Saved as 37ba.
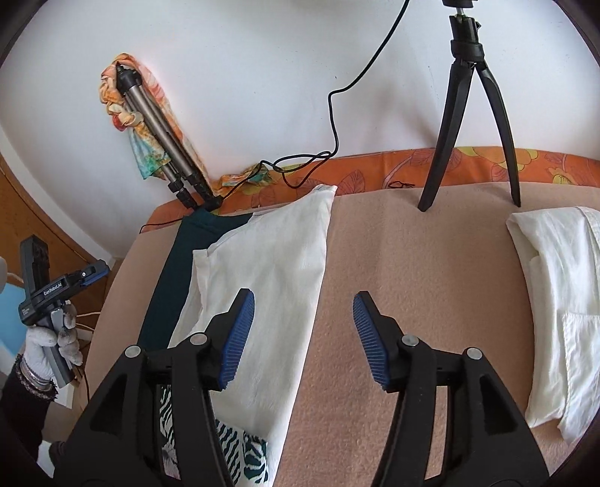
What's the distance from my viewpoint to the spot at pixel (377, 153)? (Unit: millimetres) I'd say 309 millimeters.
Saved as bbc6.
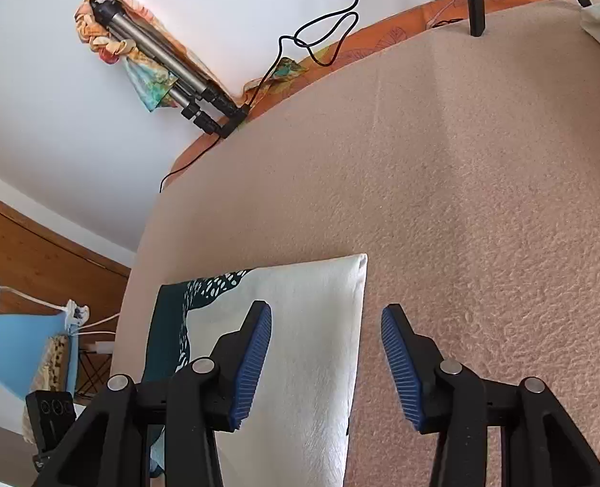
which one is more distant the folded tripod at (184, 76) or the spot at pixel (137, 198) The spot at pixel (137, 198) is deeper.
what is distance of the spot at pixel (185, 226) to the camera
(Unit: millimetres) The camera is 364 millimeters from the spot at pixel (185, 226).
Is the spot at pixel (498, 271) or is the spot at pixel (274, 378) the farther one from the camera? My answer is the spot at pixel (274, 378).
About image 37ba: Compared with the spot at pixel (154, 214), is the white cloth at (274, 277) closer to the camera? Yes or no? yes
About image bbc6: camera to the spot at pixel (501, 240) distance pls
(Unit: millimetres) About 109 millimeters.
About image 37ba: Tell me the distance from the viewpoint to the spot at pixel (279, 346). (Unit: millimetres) It's about 182 millimeters away.
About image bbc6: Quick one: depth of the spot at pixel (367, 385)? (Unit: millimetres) It's roughly 125 millimeters from the lens.
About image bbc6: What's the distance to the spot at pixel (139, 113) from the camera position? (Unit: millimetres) Around 498 millimeters.
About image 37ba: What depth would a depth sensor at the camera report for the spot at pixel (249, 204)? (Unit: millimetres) Approximately 346 millimeters.
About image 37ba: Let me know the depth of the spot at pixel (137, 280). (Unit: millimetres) Close to 363 millimeters.
